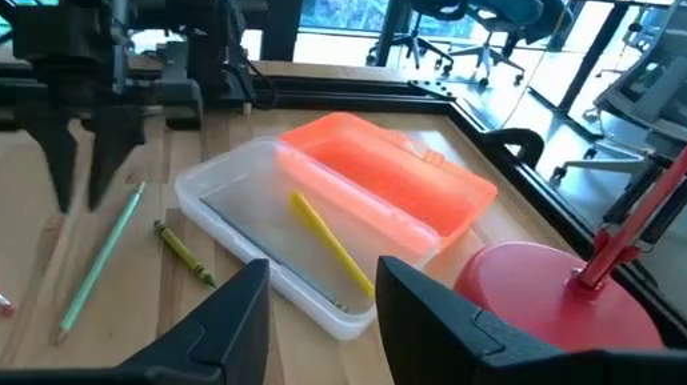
[request] Is the pixel column number of the green pencil at column 75, row 308 higher than that of the image's centre column?
[reply] no
[request] Dragging a cursor across the photo from the left edge to the right edge, which would it pass first, the yellow pencil at column 306, row 212 or the green pencil at column 75, row 308?
[reply] the green pencil
[request] If fog creeps into the image from the bottom edge, which of the yellow pencil at column 306, row 212 or the green pencil at column 75, row 308 is swallowed first?
[reply] the green pencil
